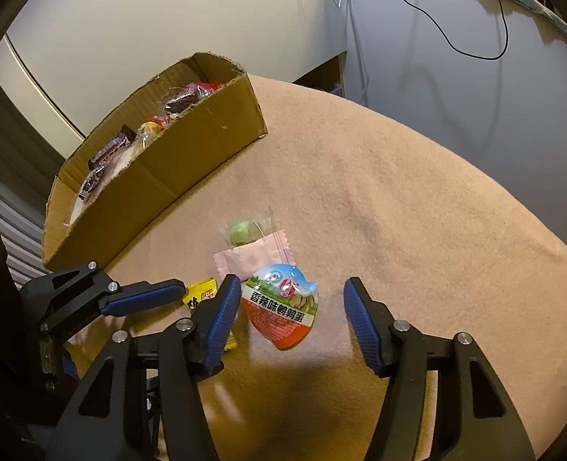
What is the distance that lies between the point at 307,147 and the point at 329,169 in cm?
2.9

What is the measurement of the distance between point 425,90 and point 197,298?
0.631 metres

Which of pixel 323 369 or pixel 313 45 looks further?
pixel 313 45

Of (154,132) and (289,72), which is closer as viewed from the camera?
(154,132)

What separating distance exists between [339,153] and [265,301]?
0.387 feet

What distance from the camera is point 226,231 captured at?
0.160m

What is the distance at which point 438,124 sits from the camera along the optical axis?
457mm

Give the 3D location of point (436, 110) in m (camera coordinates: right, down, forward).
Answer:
(0.393, -0.308, 0.429)

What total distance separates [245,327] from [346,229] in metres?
0.087

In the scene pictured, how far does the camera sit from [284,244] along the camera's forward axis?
139 mm

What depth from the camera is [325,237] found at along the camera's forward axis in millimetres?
140

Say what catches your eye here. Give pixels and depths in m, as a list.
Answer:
- egg-shaped packet (283, 309): 0.114 m
- pink sachet (253, 257): 0.140 m
- tan cloth-covered table (419, 196): 0.135 m
- cardboard box (200, 137): 0.154 m

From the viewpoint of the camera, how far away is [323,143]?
17.0 centimetres

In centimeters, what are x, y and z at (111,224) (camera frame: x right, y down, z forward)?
(-14.3, -0.4, 15.0)

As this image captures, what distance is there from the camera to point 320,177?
0.158 m

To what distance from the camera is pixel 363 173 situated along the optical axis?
0.151m

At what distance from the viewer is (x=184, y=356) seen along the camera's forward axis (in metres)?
0.062

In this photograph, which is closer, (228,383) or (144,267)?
(228,383)
